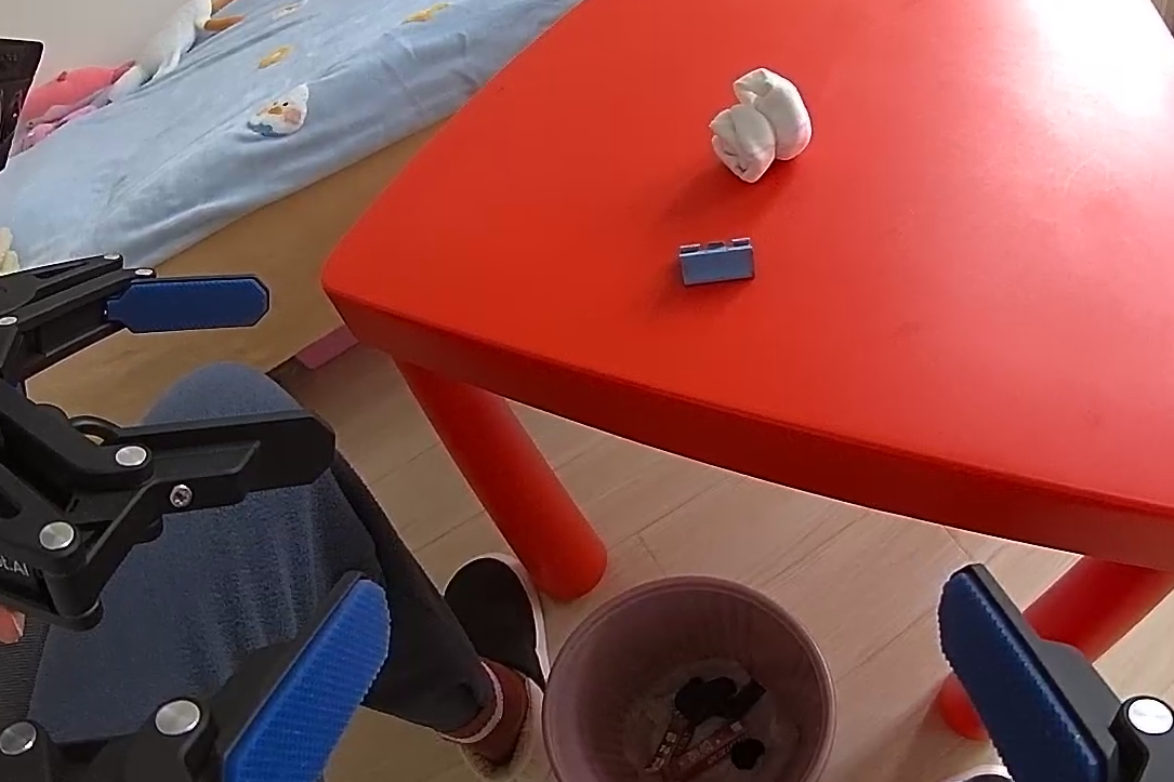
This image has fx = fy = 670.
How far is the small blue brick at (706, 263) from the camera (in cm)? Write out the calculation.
Actual size ≈ 3.3 cm
Edge pixels: (678, 267), (753, 258)
Apparent size = √((753 − 678)² + (267 − 258)²) = 76 px
Depth = focal length × actual size ÷ apparent size = 670 × 3.3 ÷ 76 = 29.1 cm
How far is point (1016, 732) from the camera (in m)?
0.078
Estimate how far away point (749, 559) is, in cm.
70.2
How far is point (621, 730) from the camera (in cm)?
57.5
